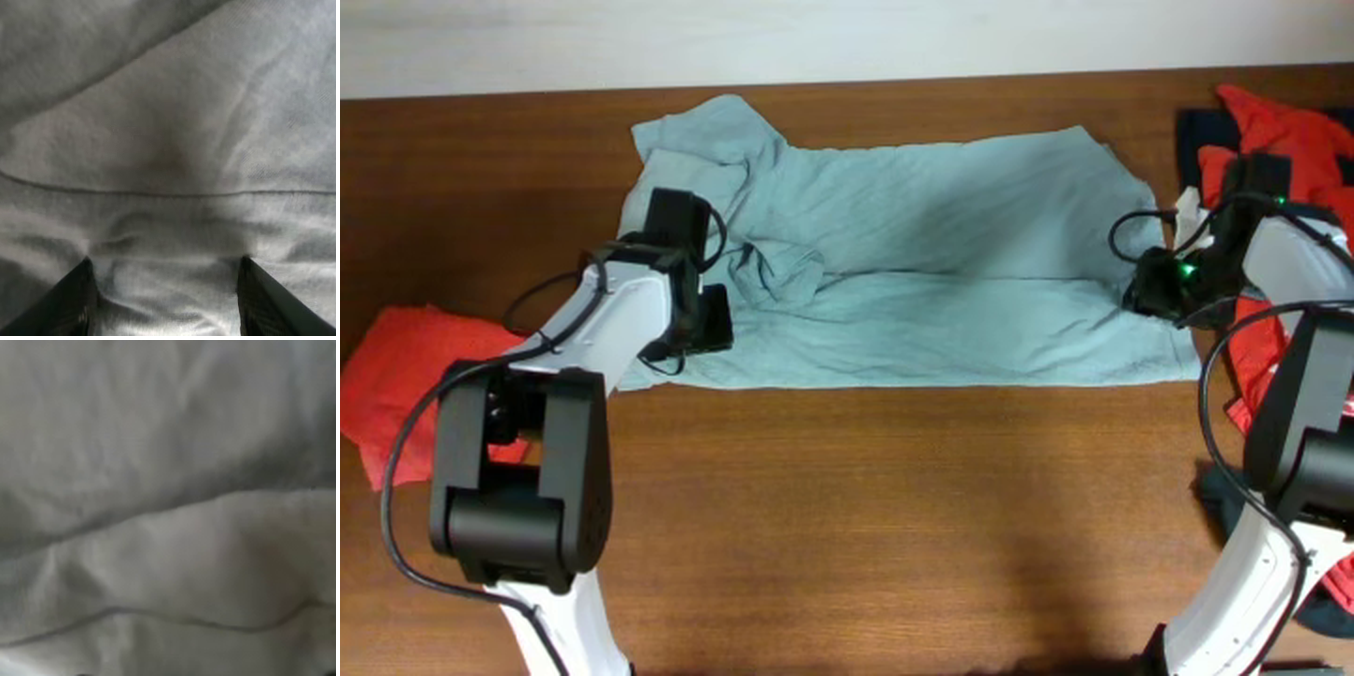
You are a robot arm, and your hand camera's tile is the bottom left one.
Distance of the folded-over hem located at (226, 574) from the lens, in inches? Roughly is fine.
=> about 4 inches
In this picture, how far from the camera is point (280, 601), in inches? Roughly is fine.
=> about 4 inches
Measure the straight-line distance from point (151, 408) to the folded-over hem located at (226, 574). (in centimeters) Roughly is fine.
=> about 3 centimeters
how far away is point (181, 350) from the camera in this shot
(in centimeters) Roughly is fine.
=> about 9 centimeters
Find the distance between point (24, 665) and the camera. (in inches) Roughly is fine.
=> about 5 inches
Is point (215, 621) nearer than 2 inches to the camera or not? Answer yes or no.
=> no
